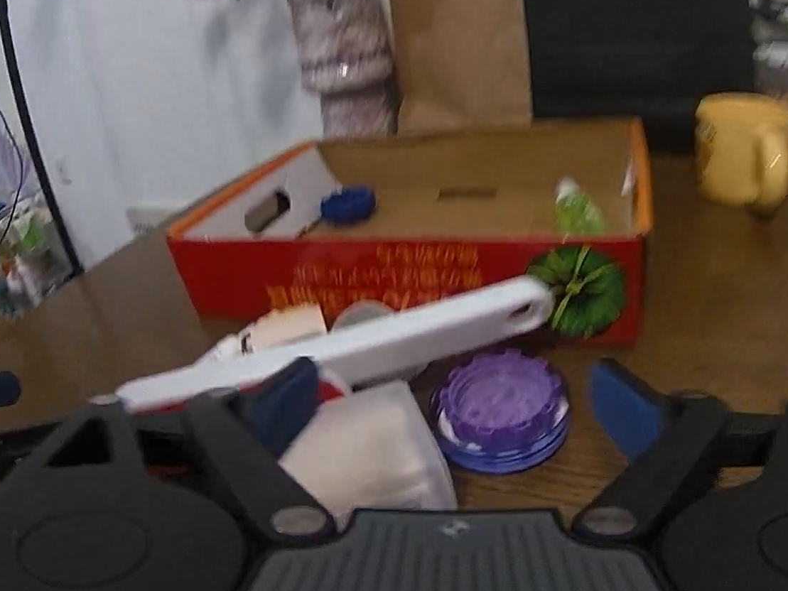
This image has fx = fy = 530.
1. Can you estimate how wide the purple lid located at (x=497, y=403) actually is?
around 5 centimetres
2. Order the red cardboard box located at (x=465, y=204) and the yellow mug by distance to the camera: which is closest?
the yellow mug
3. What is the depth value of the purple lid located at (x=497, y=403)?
around 23 centimetres
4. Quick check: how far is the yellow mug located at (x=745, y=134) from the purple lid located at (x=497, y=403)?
around 32 centimetres
